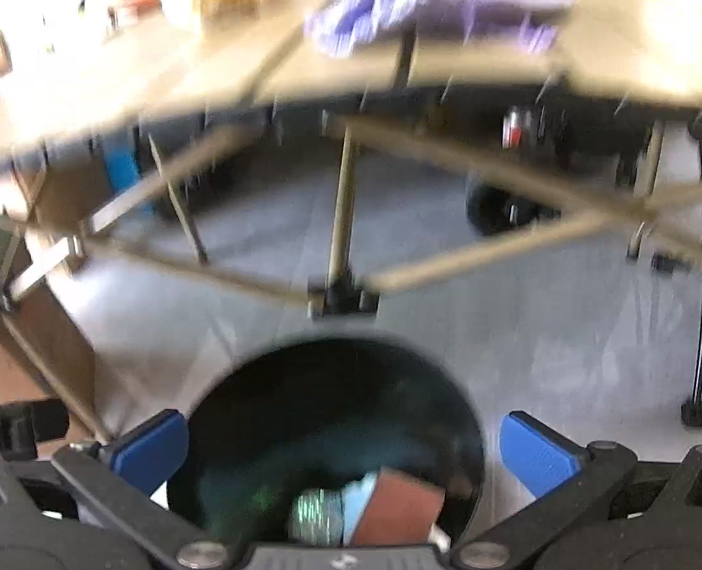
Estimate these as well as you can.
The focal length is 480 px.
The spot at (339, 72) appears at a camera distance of 0.17 metres.
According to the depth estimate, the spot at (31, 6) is 1.08 metres from the camera.
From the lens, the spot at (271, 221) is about 1.01 metres away.
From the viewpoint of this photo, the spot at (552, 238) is 0.29 metres away.
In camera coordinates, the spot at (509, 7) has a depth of 0.17 metres.
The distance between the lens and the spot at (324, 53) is 0.20 metres.
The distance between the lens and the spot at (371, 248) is 0.89 metres.
